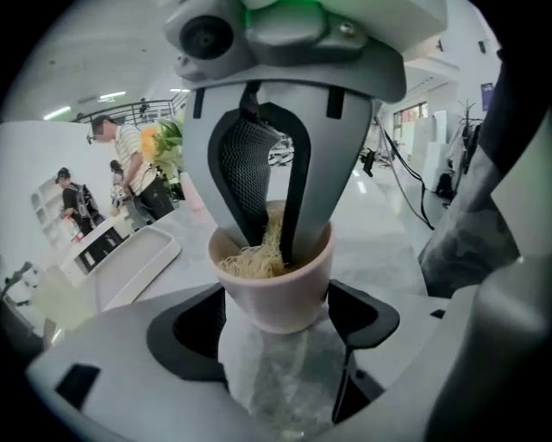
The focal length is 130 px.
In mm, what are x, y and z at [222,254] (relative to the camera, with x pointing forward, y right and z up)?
(100, -45, -29)

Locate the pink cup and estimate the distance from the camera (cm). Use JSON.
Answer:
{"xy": [276, 289], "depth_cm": 6.4}

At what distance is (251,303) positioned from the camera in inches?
2.95

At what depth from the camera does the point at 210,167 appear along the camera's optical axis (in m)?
0.079

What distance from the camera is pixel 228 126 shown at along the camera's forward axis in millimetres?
66

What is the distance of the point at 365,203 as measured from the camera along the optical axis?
27.2cm

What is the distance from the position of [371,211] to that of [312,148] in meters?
0.252

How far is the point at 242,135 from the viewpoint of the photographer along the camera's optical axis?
8.3 centimetres

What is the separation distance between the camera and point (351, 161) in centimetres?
6.0

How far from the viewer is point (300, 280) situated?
0.062 metres

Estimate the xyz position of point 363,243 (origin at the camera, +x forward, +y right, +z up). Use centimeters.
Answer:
(17.3, 13.1, -3.7)

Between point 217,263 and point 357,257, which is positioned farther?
point 357,257

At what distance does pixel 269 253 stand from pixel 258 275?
1.9 centimetres

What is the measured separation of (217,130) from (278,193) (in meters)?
0.334

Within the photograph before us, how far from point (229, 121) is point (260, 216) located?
0.239ft

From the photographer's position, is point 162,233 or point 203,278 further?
point 162,233

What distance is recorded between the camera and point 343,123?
5.3 cm

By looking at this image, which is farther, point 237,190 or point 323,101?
point 237,190
